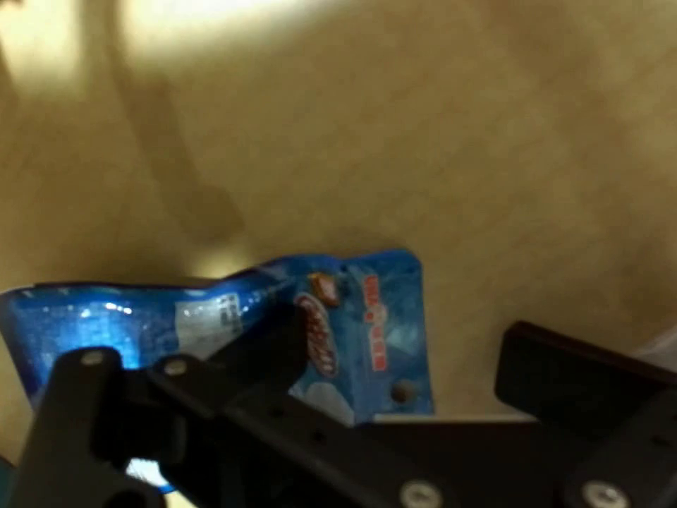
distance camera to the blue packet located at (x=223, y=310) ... 0.130 meters
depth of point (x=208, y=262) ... 0.145 meters
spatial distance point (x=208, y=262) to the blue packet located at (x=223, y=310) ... 0.021 meters
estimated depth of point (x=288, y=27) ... 0.116 meters
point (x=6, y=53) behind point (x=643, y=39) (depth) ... 0.026 meters
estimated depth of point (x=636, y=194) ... 0.118 meters
